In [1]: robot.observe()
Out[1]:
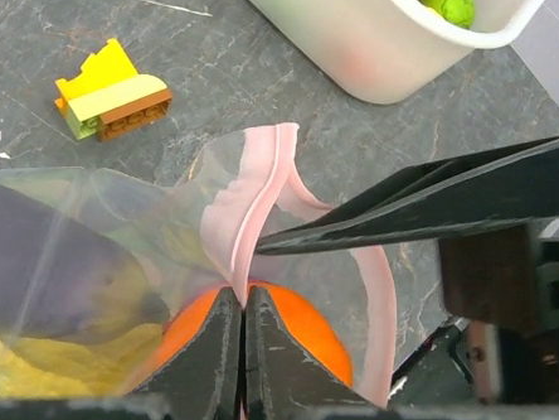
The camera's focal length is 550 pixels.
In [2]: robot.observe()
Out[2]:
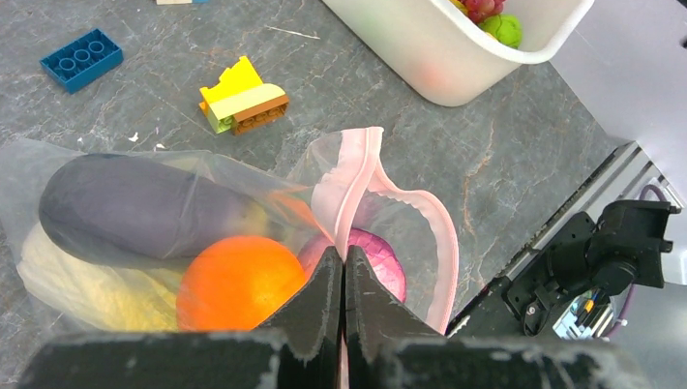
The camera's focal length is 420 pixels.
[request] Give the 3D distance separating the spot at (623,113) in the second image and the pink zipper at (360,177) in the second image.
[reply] Best guess: 27.7 inches.
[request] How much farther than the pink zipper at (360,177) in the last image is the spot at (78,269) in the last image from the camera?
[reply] 7.3 inches farther.
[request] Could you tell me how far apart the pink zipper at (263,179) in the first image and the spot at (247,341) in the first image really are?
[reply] Roughly 2.5 inches in a straight line.
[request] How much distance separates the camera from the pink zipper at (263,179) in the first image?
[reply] The depth is 6.5 inches.
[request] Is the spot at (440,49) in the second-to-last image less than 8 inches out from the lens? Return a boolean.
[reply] false
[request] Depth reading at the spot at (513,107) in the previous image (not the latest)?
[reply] It's about 26.2 inches away.
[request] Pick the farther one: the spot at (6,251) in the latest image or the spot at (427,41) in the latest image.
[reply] My answer is the spot at (427,41) in the latest image.
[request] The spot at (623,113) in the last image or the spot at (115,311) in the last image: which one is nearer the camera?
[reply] The closer one is the spot at (115,311) in the last image.
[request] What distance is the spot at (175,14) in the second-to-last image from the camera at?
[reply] I'd estimate 20.4 inches.
